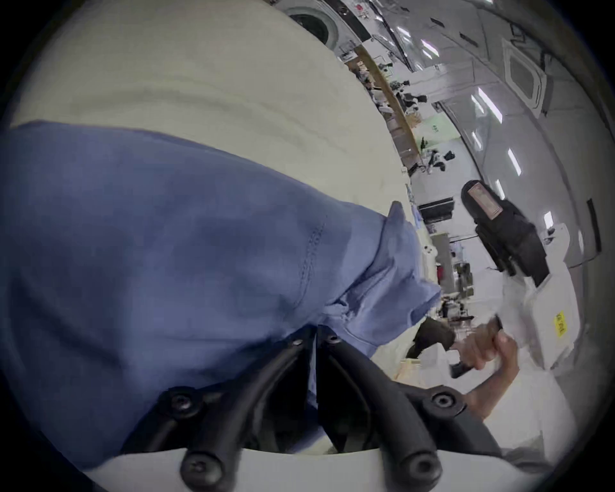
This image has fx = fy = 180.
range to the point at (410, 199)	0.7 meters
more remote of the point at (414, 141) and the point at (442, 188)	the point at (442, 188)
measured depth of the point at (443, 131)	3.2 meters
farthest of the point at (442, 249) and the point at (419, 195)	the point at (419, 195)
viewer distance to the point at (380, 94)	3.6 meters
